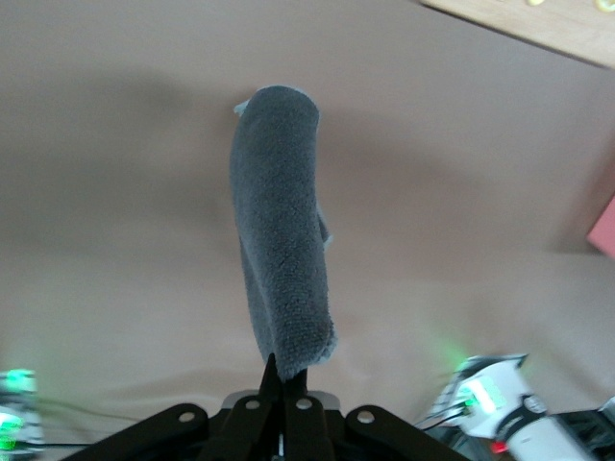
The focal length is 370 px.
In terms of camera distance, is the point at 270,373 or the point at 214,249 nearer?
the point at 270,373

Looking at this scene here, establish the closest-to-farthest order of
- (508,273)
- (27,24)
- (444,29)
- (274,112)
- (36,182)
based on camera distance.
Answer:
(274,112)
(27,24)
(36,182)
(444,29)
(508,273)

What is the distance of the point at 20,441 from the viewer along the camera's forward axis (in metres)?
0.619

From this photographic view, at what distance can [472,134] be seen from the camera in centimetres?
53.8

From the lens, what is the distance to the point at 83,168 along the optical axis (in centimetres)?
42.4

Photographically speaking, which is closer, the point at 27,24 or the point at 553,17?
the point at 27,24

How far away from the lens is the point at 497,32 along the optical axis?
46.6 centimetres

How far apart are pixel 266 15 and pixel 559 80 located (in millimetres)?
425

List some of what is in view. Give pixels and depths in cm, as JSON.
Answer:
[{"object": "cloth", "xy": [283, 270], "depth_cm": 14.2}]

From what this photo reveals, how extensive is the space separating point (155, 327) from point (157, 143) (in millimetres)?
292

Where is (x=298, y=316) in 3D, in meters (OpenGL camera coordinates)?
(-0.004, -0.030, -0.135)

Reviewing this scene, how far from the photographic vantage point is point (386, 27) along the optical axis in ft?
1.410

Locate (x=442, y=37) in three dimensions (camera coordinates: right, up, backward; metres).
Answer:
(0.162, 0.241, -0.453)

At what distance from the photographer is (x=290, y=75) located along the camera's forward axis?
43.1 centimetres

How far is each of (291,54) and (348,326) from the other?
1.535 feet

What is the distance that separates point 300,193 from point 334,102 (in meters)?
0.340

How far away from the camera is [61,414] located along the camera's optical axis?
618mm

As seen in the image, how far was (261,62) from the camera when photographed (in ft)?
1.364
